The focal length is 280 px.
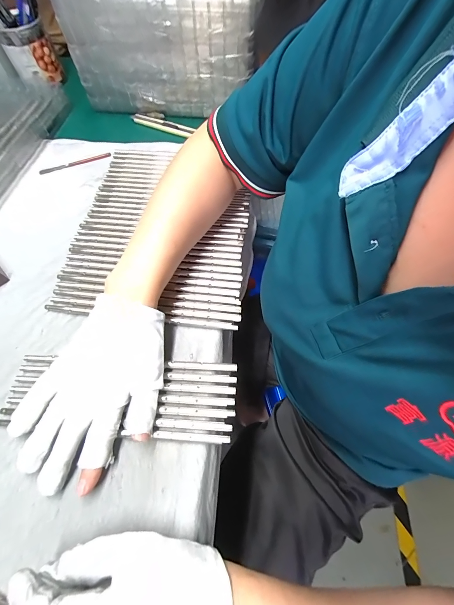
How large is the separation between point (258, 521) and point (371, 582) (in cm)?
69.3

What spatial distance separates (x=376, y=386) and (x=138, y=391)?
0.188m

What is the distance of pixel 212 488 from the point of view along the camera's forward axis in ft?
0.803

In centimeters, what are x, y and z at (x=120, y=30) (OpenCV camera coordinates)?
(-14.4, -36.8, 37.8)

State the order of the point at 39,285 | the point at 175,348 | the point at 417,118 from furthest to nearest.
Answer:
the point at 39,285
the point at 175,348
the point at 417,118

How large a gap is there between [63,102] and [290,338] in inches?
21.45

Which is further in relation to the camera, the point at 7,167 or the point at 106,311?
the point at 7,167

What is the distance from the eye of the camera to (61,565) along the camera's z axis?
0.592 ft

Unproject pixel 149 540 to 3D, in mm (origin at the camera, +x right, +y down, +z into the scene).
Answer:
(-55, 168, 197)

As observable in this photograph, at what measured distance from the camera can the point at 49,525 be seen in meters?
0.221

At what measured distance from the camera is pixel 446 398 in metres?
0.154

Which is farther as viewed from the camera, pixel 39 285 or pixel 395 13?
pixel 39 285

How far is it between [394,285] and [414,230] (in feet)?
0.114

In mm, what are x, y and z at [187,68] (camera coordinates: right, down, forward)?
(-58, -346, 414)

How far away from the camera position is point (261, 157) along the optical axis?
266 millimetres

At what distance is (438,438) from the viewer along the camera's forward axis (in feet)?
0.553

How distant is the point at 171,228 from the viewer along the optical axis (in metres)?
0.271

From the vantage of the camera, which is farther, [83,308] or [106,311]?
[83,308]

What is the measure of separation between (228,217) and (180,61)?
0.255 m

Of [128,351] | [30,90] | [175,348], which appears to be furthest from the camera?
[30,90]

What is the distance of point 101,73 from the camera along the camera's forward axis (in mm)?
420

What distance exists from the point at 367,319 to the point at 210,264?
0.191 meters

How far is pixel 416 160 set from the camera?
15.5 cm
